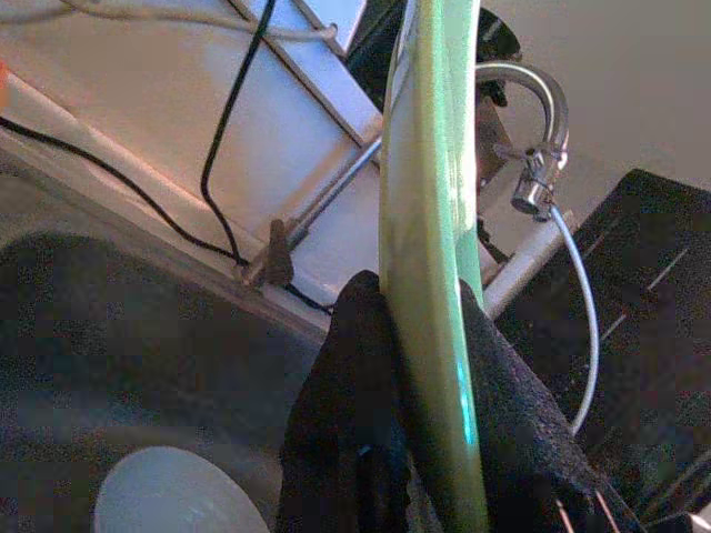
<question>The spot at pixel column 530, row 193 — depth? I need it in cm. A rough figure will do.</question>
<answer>36 cm</answer>
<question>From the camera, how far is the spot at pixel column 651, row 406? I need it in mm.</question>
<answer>497 mm</answer>
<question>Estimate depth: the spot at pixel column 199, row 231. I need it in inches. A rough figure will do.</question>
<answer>19 in</answer>
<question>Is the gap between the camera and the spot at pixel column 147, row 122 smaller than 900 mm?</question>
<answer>yep</answer>
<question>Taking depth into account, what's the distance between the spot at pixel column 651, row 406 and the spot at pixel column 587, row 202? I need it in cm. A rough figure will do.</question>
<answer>30 cm</answer>
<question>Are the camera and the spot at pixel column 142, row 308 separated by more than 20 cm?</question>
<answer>yep</answer>
